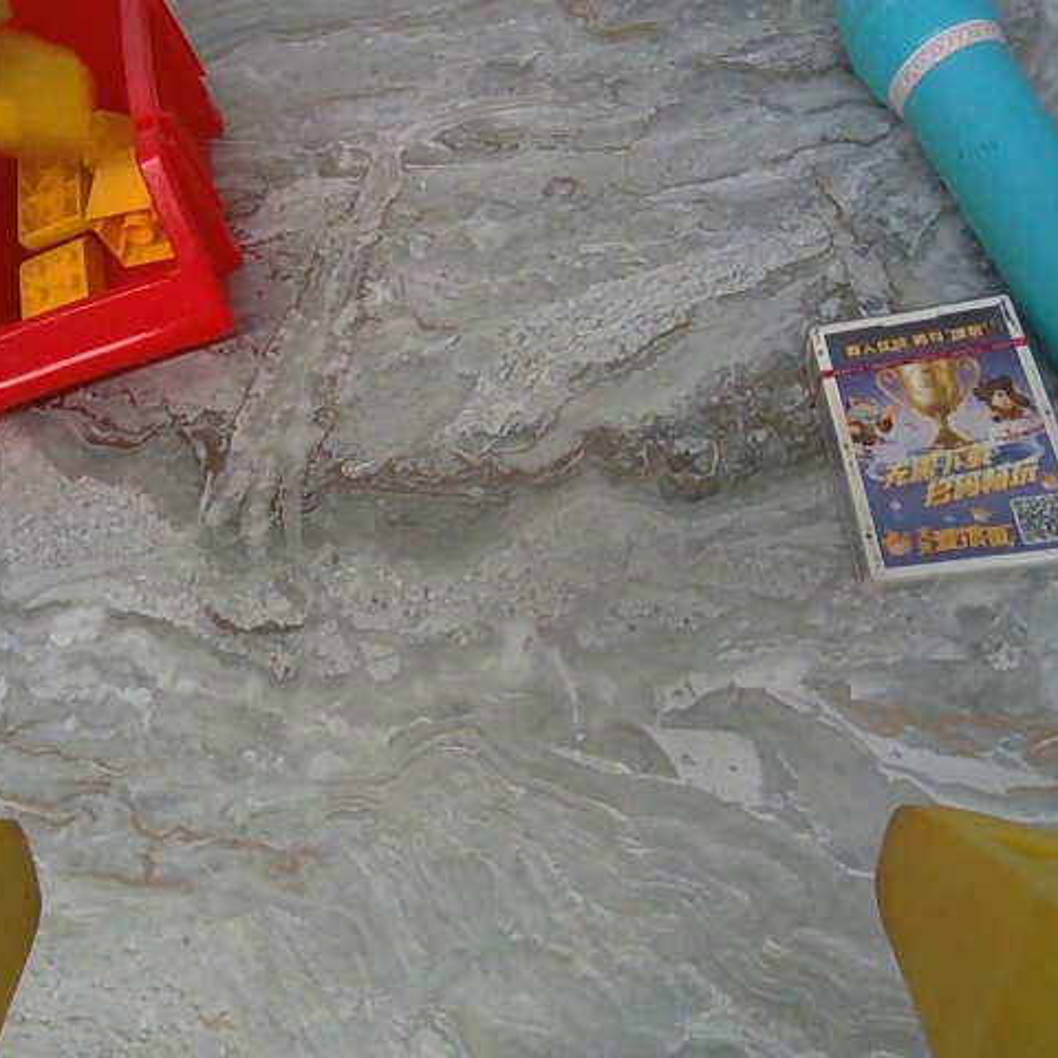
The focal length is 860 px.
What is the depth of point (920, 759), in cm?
24.0
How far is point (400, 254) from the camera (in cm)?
36.2
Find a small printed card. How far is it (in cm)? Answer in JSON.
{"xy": [962, 483], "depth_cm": 25.0}
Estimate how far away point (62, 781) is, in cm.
30.3
